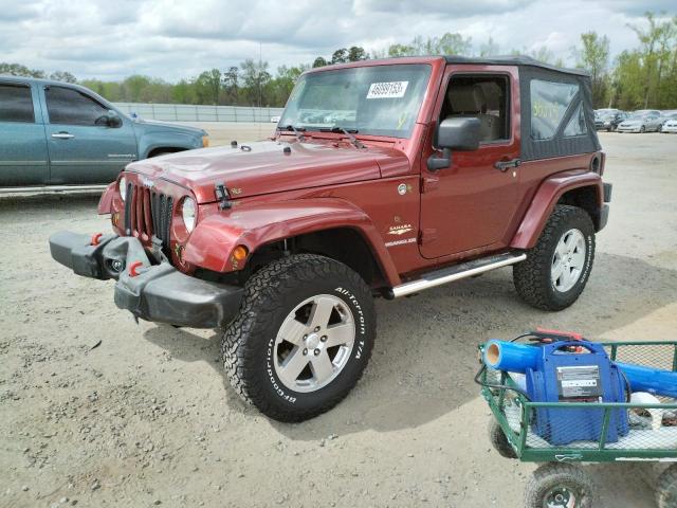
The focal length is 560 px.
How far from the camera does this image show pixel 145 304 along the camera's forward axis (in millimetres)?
2807

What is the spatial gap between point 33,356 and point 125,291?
1376mm

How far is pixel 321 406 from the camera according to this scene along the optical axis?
3117 mm

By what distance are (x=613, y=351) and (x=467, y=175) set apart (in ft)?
4.81

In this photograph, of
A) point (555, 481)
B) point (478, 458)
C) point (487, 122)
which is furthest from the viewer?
point (487, 122)

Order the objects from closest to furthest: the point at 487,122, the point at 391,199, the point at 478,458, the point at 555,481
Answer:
1. the point at 555,481
2. the point at 478,458
3. the point at 391,199
4. the point at 487,122

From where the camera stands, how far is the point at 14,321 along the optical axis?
426cm

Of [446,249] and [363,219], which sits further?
[446,249]

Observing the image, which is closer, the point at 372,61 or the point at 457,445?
the point at 457,445

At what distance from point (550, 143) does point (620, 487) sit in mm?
2715

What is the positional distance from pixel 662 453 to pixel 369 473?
1277 mm

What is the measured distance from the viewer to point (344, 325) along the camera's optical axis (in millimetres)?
3146

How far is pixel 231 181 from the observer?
2.96 meters

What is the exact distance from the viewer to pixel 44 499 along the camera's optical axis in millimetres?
2488

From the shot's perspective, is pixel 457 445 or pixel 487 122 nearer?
pixel 457 445

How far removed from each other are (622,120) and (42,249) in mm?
39831

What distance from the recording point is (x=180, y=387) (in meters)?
3.42

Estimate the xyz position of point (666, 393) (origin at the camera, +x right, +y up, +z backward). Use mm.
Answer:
(1571, -665, -2680)

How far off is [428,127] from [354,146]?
0.50 metres

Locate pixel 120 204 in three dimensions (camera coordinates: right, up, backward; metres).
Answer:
(-1.50, 0.34, -3.84)

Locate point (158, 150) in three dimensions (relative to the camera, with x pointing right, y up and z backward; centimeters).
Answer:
(-285, 163, -885)

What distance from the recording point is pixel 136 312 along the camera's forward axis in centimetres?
285

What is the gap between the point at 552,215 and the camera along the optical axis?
4484 mm
